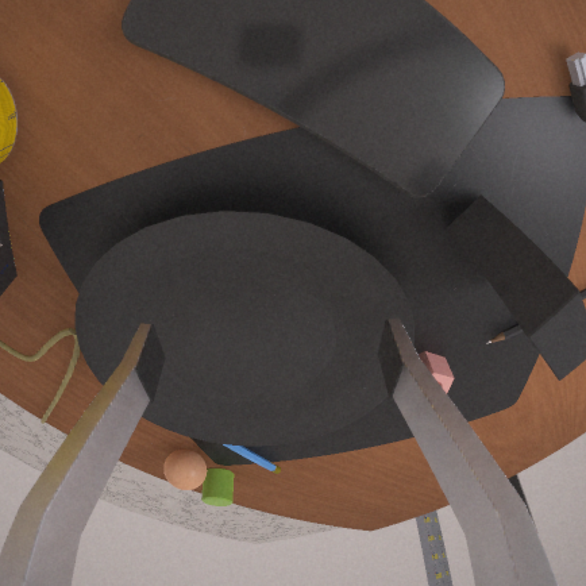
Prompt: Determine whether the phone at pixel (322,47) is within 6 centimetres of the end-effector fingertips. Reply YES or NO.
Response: NO.

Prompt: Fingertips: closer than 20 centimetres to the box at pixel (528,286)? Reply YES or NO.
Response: YES.

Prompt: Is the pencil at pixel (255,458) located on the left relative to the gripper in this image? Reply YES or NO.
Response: YES.

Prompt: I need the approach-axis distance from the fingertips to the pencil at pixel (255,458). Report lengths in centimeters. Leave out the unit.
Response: 4.5

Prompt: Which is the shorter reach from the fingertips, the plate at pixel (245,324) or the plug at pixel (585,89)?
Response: plate

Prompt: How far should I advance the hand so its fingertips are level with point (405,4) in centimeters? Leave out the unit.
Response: 4.2

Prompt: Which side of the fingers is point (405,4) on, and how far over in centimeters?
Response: right: 5.4

